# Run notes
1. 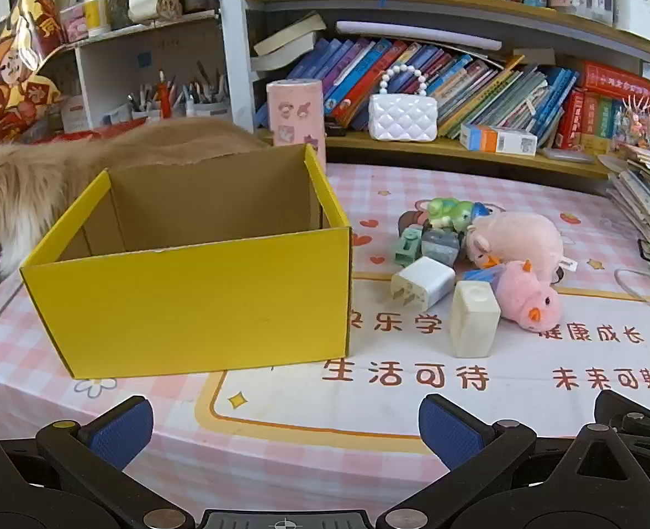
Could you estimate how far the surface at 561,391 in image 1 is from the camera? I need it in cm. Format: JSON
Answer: {"estimate_cm": 28.8}
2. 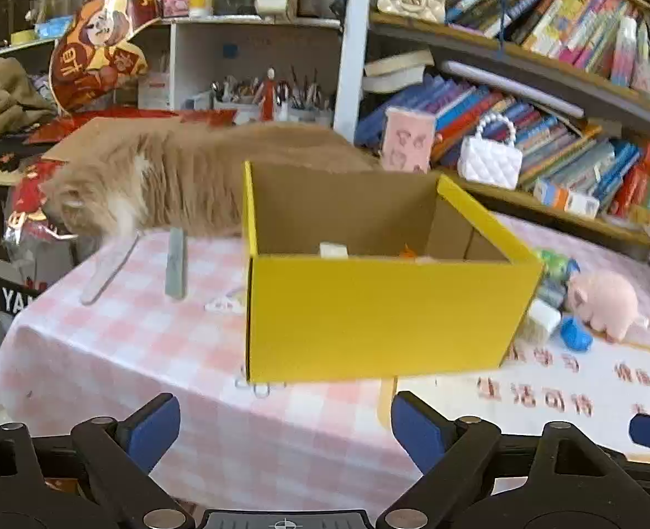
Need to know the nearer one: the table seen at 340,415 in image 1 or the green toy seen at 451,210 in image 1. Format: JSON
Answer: {"estimate": "table"}
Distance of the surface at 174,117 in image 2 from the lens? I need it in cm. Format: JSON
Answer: {"estimate_cm": 79.4}
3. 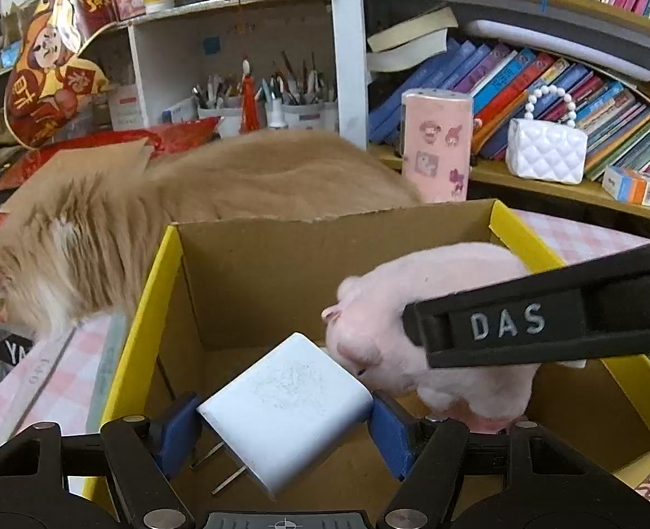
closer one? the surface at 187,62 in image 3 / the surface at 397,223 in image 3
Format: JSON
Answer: {"estimate": "surface at 397,223 in image 3"}
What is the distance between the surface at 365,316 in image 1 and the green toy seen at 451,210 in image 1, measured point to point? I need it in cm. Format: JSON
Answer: {"estimate_cm": 18.6}
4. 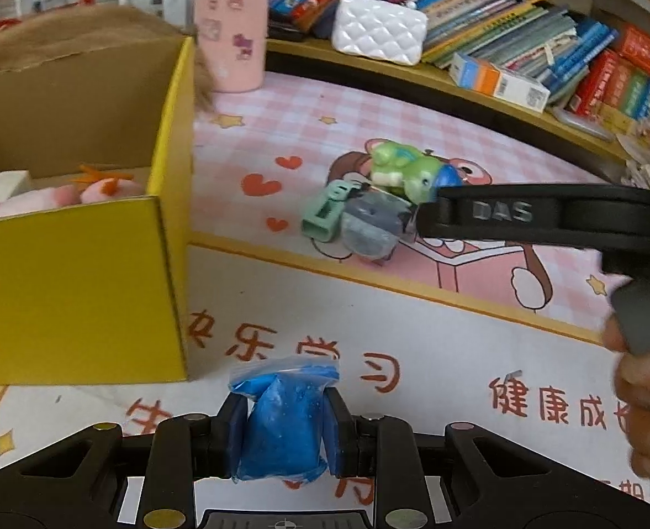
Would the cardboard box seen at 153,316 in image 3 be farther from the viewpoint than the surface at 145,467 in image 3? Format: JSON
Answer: {"estimate": true}
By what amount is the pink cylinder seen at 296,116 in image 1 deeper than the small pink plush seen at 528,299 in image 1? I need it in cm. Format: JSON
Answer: {"estimate_cm": 26.3}
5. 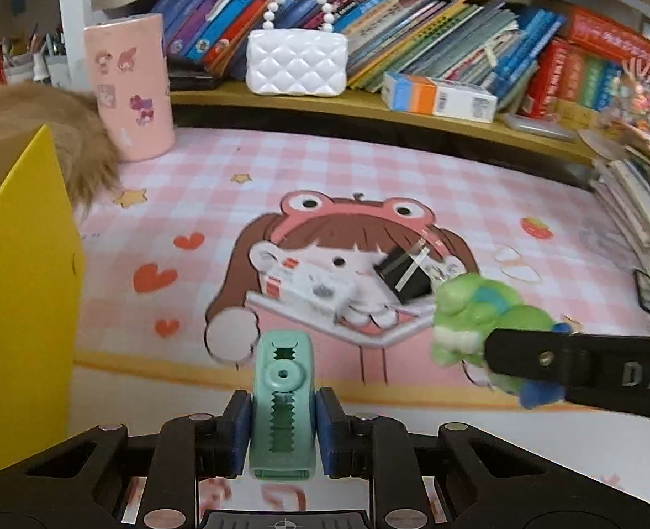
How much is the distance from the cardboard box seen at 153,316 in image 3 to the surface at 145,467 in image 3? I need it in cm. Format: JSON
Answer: {"estimate_cm": 13.4}
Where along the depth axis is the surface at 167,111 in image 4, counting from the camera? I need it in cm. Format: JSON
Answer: {"estimate_cm": 16.0}
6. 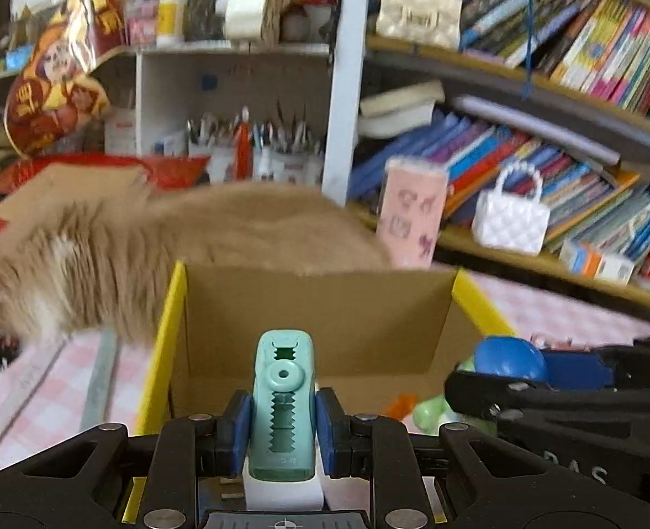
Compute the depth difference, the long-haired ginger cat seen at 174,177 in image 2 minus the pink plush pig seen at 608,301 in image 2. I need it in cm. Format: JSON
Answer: {"estimate_cm": 9.1}
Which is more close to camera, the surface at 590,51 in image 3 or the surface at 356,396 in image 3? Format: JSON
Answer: {"estimate": "surface at 356,396 in image 3"}
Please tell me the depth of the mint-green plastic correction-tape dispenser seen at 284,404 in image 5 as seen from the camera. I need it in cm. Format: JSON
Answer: {"estimate_cm": 13.3}
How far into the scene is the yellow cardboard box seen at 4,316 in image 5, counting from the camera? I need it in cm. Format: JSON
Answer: {"estimate_cm": 13.2}
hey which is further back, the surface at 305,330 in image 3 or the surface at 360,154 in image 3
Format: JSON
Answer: {"estimate": "surface at 360,154 in image 3"}
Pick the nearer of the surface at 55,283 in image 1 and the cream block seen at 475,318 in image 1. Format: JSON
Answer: {"estimate": "surface at 55,283 in image 1"}
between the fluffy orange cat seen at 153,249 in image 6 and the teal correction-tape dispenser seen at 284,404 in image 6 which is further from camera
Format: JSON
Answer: {"estimate": "fluffy orange cat"}
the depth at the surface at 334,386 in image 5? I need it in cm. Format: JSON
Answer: {"estimate_cm": 22.4}
